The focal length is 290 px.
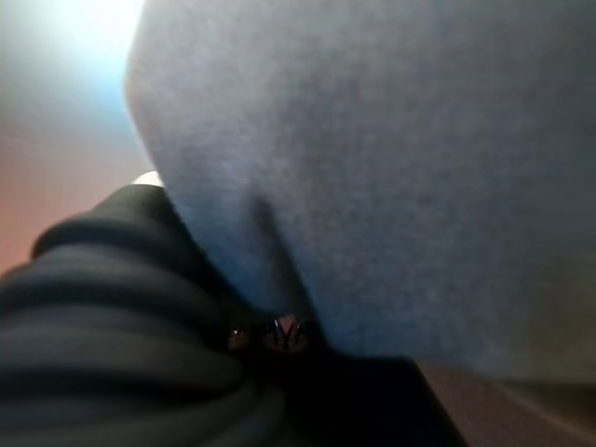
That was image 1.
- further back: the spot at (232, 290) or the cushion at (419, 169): the spot at (232, 290)
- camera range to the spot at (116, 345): 4.3 centimeters
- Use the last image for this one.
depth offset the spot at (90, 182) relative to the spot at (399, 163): 69.2 centimeters
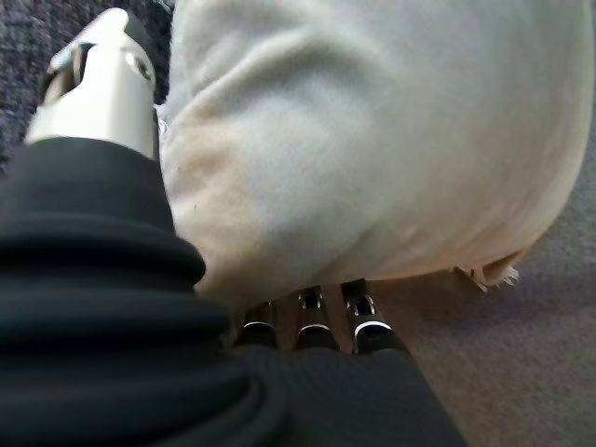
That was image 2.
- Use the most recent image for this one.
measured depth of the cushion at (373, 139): 9.6 centimeters
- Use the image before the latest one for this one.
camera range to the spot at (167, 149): 6.2 centimeters
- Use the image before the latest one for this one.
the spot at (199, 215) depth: 6.4 centimeters
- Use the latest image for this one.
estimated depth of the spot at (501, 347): 35.2 centimeters
